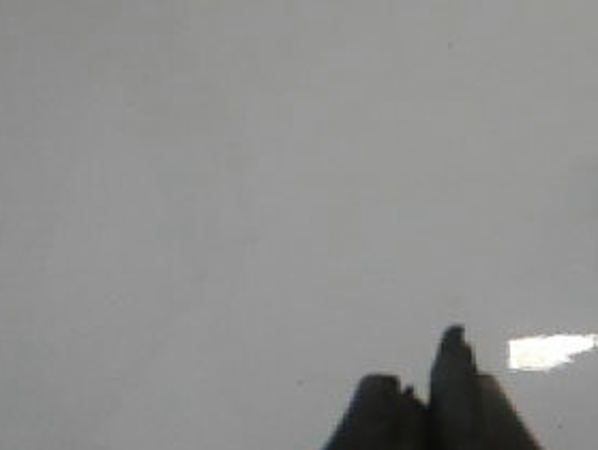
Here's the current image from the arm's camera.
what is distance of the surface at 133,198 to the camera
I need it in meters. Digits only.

0.399

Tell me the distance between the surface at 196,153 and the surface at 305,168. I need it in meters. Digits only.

0.041

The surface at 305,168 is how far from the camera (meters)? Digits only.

0.393

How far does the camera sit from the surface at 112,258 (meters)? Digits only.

0.395

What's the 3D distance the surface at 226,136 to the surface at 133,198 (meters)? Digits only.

0.041

